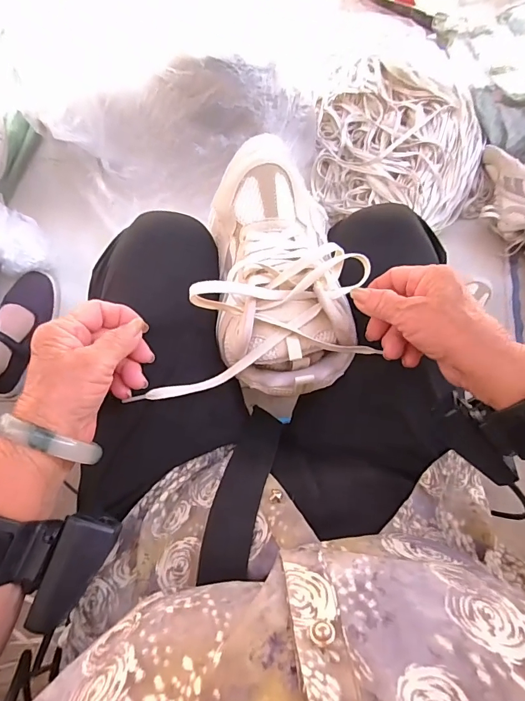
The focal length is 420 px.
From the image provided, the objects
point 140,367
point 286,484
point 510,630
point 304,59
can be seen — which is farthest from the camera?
point 304,59

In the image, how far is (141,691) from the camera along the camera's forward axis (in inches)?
6.43

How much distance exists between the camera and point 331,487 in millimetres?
294

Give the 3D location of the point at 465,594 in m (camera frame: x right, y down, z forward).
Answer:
(0.091, 0.110, 0.188)

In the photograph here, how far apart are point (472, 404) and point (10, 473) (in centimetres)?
31.0

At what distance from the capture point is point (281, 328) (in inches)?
13.36

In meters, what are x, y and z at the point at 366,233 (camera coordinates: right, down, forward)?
(0.104, -0.118, 0.421)

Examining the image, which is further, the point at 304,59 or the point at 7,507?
the point at 304,59

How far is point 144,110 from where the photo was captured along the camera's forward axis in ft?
1.967

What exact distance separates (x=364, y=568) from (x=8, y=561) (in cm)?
19.9

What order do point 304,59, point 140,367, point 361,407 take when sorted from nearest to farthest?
1. point 140,367
2. point 361,407
3. point 304,59

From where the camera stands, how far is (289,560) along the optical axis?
0.661ft

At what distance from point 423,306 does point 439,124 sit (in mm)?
640

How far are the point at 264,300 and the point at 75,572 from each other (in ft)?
0.738

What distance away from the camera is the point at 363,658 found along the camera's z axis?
16.4 centimetres

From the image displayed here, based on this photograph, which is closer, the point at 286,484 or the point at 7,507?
the point at 7,507

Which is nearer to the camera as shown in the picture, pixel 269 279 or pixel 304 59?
pixel 269 279

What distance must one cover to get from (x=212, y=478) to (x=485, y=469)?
0.667ft

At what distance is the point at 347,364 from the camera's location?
1.219 feet

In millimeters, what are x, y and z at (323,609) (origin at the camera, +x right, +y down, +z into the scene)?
(26, 110, 178)

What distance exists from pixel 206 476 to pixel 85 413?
10.0cm

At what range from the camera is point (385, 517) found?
0.904ft

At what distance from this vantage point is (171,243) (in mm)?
387
